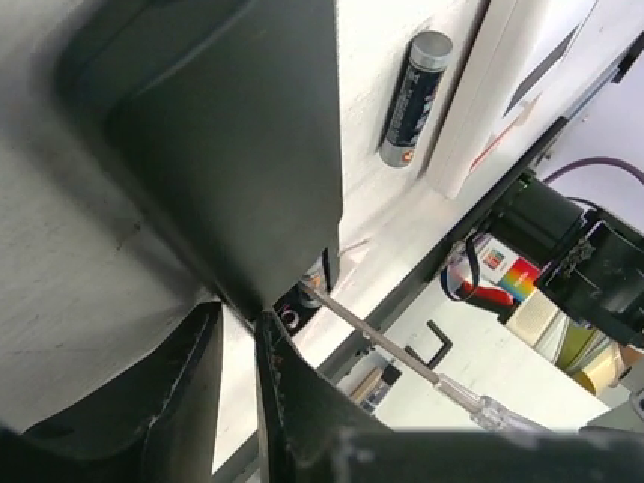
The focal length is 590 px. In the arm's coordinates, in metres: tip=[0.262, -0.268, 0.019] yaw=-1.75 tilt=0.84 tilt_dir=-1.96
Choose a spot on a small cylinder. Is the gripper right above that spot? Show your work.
Small cylinder: pixel (429, 56)
Going straight down, the gripper lands at: (216, 301)
Offset right in the picture: about 0.069 m
Offset up in the picture: about 0.040 m
Picture right, in the arm's axes = (cos(yaw), sin(yaw)) = (cos(-1.75), sin(-1.75)) = (-0.178, -0.984)
Picture up, in the arm's axes = (-sin(yaw), cos(yaw)) = (0.984, -0.178)
Move = offset right * picture right + offset up * picture up = 0.069 * (-0.178, -0.984) + 0.040 * (0.984, -0.178) = (0.027, -0.075) m
Target = tip + move = (0.262, -0.268) + (0.027, -0.075) = (0.289, -0.343) m
Length of the move = sqrt(0.027^2 + (-0.075)^2) = 0.080 m
Lined up (within 0.02 m)? 0.080 >= 0.02, so no
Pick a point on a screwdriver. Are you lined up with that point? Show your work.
Screwdriver: pixel (486, 411)
Going straight down, the gripper lands at: (216, 301)
Offset right in the picture: about 0.039 m
Offset up in the picture: about -0.035 m
Picture right, in the arm's axes = (cos(yaw), sin(yaw)) = (cos(-1.75), sin(-1.75)) = (-0.178, -0.984)
Picture up, in the arm's axes = (-sin(yaw), cos(yaw)) = (0.984, -0.178)
Move = offset right * picture right + offset up * picture up = 0.039 * (-0.178, -0.984) + (-0.035) * (0.984, -0.178) = (-0.041, -0.032) m
Target = tip + move = (0.262, -0.268) + (-0.041, -0.032) = (0.221, -0.300) m
Length of the move = sqrt((-0.041)^2 + (-0.032)^2) = 0.052 m
Lined up (within 0.02 m)? 0.052 >= 0.02, so no
